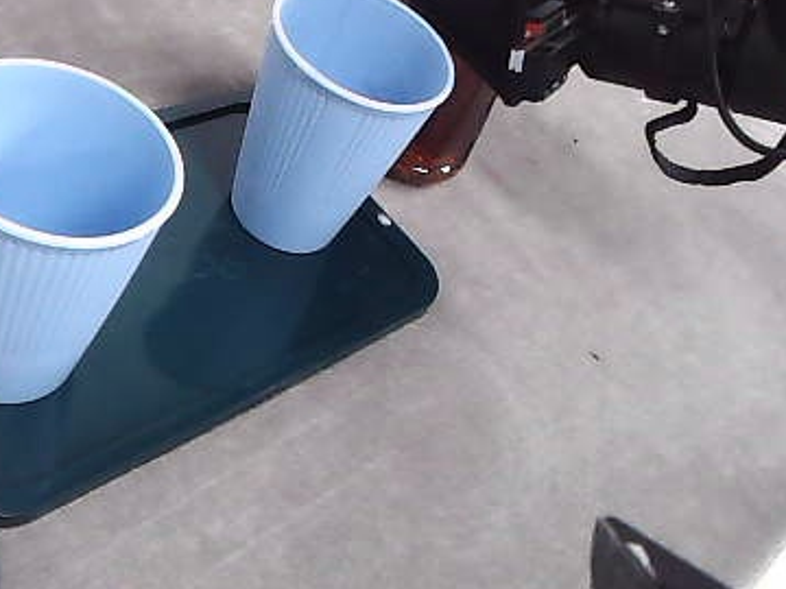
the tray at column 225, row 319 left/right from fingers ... 3.4cm left.
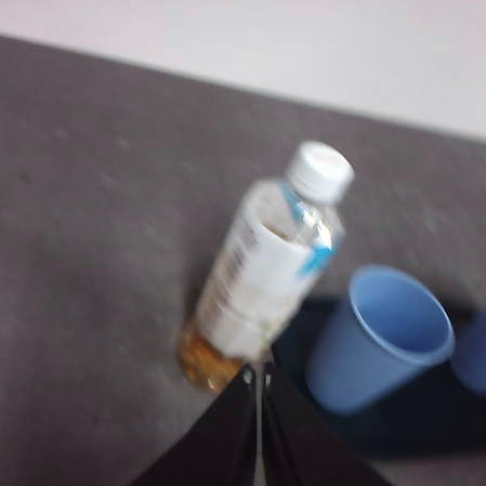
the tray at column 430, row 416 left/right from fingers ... 15.1cm right.
